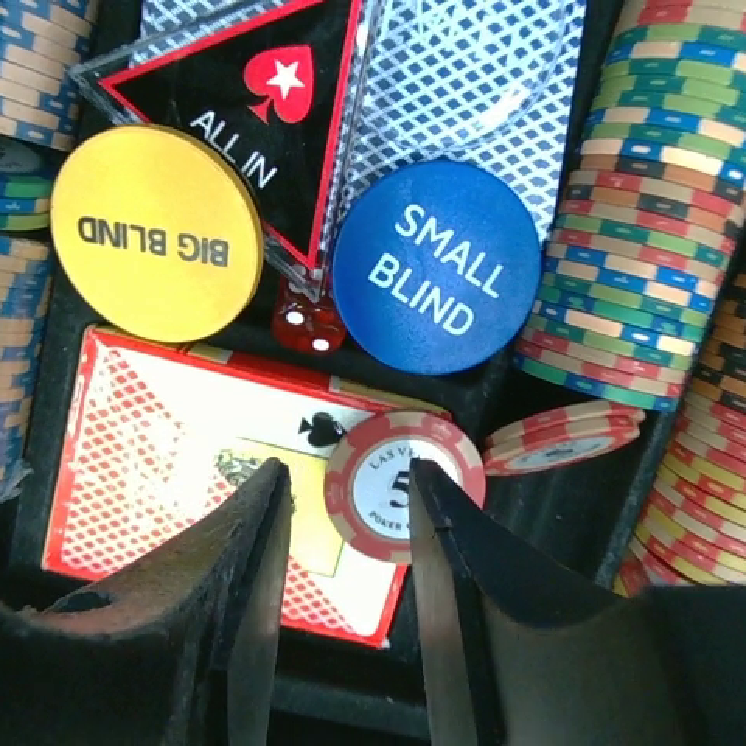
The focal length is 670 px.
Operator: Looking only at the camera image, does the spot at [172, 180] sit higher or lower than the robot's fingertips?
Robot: Higher.
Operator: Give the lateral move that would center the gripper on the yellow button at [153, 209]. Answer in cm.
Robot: Left 4.2 cm.
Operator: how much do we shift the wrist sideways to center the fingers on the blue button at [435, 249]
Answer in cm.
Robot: Right 1.9 cm.
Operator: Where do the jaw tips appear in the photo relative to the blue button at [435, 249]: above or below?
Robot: Below.
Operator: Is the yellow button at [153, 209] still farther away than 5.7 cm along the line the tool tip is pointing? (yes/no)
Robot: No.
